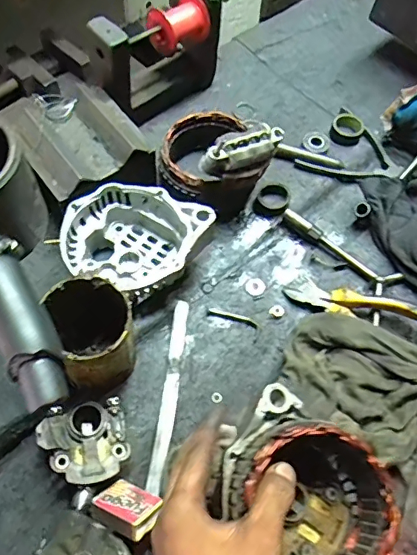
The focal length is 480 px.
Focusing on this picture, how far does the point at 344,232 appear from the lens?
1.936 feet

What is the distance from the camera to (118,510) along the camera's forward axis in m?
0.402

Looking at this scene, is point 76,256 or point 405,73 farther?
point 405,73

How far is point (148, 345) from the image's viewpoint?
0.504 meters

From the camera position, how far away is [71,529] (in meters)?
0.384

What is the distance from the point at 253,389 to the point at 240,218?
0.208 m

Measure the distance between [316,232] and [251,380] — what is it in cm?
19.0

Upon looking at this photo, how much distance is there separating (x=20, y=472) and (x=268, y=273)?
1.059 feet

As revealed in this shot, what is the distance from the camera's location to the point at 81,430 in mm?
434

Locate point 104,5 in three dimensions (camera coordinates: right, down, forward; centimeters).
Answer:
(-22.7, -59.4, 106.0)

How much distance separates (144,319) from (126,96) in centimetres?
26.1

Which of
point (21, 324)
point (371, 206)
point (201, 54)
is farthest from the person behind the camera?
point (201, 54)

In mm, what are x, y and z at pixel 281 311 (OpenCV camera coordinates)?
(79, 37, 523)

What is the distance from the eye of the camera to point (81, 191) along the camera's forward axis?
0.501m

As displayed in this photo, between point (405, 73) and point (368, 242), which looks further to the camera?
point (405, 73)

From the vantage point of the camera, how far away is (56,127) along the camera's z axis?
52.9 centimetres

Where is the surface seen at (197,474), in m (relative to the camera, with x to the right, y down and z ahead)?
(-0.008, 0.139, 0.339)

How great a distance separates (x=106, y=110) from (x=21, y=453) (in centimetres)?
36.5

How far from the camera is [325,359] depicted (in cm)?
47.8

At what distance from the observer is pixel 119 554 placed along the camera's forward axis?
375 mm

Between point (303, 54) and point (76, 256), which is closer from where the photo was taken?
point (76, 256)

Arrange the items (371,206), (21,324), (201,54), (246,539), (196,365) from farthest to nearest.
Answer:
(201,54) → (371,206) → (196,365) → (246,539) → (21,324)

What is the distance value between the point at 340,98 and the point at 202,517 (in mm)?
599
